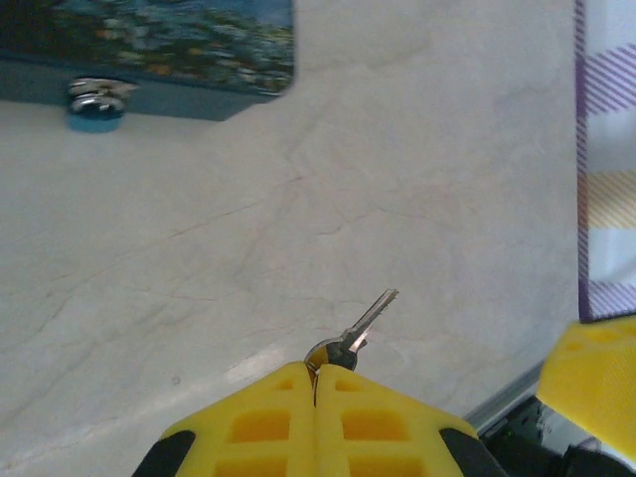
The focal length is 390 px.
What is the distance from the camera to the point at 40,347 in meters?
0.205

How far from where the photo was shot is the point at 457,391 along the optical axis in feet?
1.383

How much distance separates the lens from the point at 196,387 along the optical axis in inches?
10.03

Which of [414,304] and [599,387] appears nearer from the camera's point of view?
[599,387]

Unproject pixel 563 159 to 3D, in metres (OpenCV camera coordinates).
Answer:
(0.348, -0.111, 0.535)

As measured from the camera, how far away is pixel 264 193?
275 millimetres

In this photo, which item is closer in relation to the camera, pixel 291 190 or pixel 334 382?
pixel 334 382

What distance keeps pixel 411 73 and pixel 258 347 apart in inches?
10.73

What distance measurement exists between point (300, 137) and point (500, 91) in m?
0.281

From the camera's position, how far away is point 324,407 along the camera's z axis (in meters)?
0.070

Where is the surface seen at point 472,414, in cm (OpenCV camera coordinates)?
(18.2, 19.9, 44.1)

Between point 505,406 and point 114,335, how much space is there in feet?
1.481

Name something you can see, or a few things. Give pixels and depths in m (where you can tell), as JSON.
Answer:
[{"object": "blue padlock", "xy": [95, 104], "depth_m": 0.182}, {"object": "key", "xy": [365, 320]}, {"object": "pale tabletop", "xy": [417, 149], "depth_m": 0.363}]

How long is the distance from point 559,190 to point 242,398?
0.589 m

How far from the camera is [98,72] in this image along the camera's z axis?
0.150m

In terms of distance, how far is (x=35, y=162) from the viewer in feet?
0.653

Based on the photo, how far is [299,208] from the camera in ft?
0.961

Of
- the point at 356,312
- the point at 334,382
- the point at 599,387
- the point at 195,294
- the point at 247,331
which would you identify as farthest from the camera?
the point at 356,312
